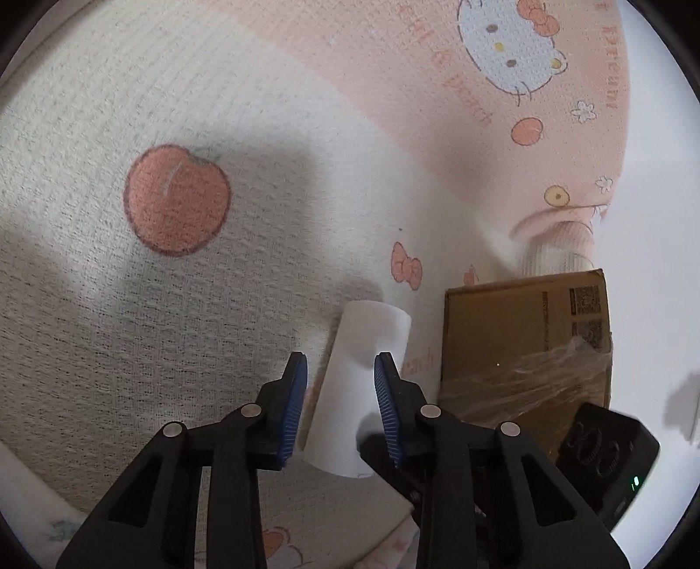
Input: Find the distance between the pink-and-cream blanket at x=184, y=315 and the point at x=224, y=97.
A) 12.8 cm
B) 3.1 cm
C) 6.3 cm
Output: A
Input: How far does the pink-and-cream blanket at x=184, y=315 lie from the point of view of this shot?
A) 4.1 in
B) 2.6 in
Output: A
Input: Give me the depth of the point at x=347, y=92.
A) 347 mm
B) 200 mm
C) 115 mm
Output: B
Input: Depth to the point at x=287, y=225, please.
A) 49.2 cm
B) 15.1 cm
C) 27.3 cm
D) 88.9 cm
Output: B
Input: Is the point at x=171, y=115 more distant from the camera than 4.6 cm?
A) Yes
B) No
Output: A
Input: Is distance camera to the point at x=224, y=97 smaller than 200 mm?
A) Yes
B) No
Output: A
